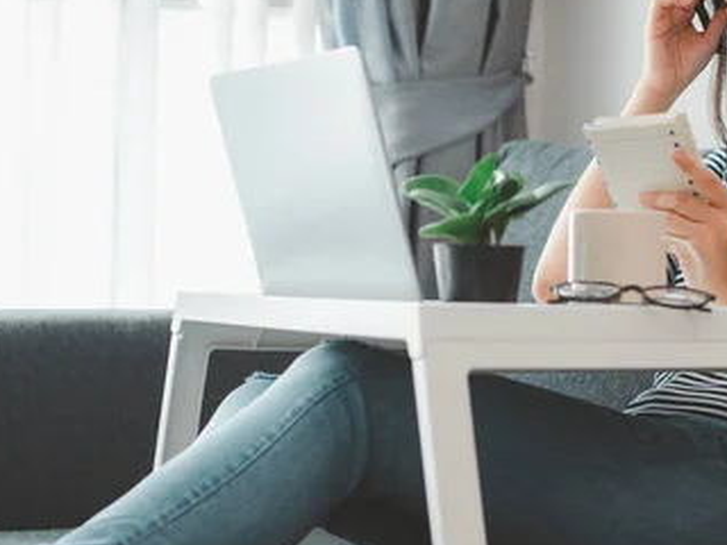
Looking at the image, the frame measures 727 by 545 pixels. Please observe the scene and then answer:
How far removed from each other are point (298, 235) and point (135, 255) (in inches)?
48.5

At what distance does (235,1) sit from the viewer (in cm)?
281

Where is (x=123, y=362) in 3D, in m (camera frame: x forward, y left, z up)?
(2.07, 0.29, -0.11)

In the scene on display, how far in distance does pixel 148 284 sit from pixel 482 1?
0.75 meters

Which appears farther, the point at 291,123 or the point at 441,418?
the point at 291,123

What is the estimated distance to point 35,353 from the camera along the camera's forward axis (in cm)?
203

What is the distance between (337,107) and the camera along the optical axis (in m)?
1.37

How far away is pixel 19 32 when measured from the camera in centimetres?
263

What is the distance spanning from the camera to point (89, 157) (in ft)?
8.81

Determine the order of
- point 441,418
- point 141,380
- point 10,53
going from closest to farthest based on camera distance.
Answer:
point 441,418
point 141,380
point 10,53

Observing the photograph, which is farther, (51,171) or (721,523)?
(51,171)

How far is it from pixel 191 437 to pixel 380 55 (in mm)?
1166

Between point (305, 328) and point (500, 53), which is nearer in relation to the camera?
point (305, 328)

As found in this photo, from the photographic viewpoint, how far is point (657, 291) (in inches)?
50.9

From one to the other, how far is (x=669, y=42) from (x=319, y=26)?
3.50 feet

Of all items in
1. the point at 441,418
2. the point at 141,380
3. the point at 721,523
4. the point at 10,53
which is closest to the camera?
the point at 441,418

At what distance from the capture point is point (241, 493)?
4.29 ft

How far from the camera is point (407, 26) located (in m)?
2.83

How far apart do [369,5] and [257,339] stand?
1119 millimetres

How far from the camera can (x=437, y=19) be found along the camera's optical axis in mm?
2862

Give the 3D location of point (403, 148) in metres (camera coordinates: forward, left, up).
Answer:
(2.83, -0.07, 0.20)

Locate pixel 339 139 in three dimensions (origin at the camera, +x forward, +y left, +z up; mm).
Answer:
(1381, 19, 107)

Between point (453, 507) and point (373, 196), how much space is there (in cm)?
28
